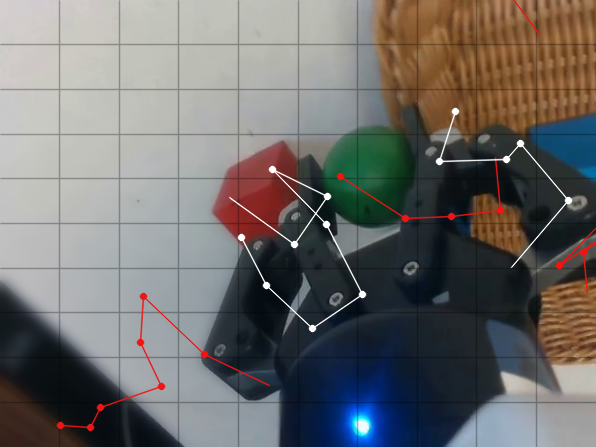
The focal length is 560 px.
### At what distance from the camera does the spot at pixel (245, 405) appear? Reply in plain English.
61.5cm.

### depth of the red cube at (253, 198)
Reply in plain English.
I'd say 35.3cm.

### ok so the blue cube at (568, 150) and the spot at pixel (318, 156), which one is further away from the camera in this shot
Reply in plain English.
The spot at pixel (318, 156) is further.

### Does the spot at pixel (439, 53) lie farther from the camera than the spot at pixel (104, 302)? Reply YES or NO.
NO

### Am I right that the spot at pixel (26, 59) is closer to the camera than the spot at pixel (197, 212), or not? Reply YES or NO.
YES

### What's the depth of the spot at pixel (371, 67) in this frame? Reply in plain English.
34.0cm.

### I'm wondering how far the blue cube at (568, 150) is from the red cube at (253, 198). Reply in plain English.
roughly 18.0cm

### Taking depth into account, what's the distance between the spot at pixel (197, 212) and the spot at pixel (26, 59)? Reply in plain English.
Best guess: 15.2cm.

